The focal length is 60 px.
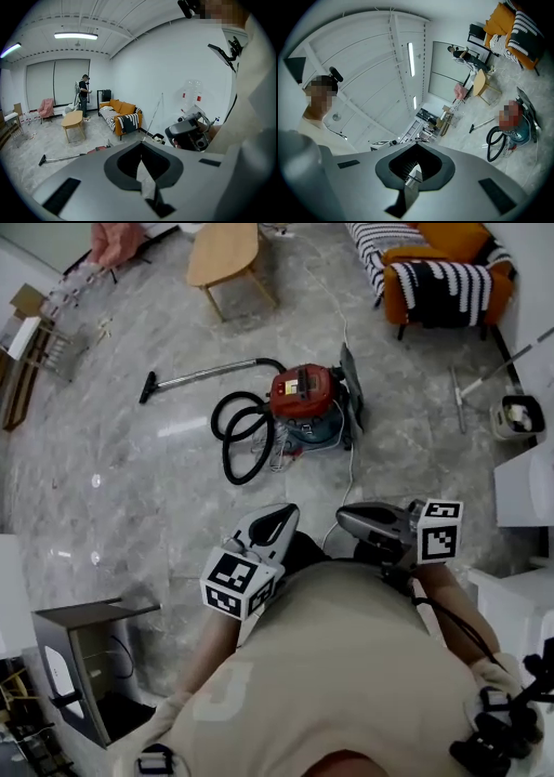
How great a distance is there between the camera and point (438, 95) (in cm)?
477.2

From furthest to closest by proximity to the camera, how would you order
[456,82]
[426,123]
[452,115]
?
[426,123] → [452,115] → [456,82]

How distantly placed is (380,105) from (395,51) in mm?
1894

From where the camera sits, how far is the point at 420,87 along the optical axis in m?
4.249

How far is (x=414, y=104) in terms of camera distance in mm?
3892

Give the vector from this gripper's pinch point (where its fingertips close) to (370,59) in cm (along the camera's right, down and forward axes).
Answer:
(-113.1, -132.5, 107.4)

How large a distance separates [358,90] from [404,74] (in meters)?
1.610

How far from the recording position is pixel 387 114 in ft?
9.018

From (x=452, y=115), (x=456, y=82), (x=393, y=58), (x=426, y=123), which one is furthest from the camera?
(x=426, y=123)

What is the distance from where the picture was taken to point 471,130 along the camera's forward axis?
137.4cm

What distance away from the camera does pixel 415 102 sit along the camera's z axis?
151.30 inches

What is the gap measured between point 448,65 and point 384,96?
3.446 m

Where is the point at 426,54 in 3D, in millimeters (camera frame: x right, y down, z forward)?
(554, -2982, 2817)

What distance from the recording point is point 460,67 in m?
2.476

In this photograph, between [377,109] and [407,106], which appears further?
[407,106]

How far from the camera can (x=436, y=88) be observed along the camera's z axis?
4373 mm

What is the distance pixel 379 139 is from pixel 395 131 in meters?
1.244

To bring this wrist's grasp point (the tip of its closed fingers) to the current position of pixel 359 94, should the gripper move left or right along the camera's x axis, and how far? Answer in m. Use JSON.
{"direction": "left", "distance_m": 1.498}

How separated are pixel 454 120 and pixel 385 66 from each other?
4.209m

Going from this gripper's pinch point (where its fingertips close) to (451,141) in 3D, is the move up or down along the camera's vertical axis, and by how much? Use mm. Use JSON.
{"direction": "down", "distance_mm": 1233}

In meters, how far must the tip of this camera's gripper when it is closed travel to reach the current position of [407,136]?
5.721

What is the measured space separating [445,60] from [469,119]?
2991 mm

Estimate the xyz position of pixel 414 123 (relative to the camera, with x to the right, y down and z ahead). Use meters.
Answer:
(-0.107, 1.152, 5.733)

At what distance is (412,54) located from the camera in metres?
1.741

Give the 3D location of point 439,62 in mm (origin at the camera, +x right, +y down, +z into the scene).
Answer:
(1287, -2616, 2943)

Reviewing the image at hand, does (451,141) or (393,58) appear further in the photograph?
(451,141)

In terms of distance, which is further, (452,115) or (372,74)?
(452,115)
